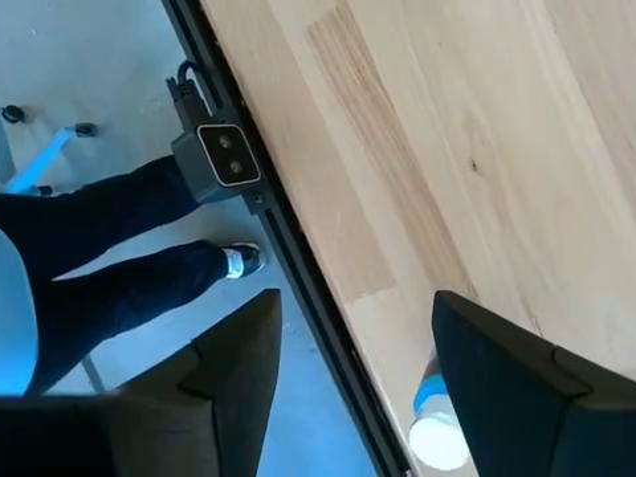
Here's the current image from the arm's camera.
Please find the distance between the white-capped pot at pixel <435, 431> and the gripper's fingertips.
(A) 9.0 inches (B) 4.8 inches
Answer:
B
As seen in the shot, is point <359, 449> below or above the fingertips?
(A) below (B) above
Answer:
A
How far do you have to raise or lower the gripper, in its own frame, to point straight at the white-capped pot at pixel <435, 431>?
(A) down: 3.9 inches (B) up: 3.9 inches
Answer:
A
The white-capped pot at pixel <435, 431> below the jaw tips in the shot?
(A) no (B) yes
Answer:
B
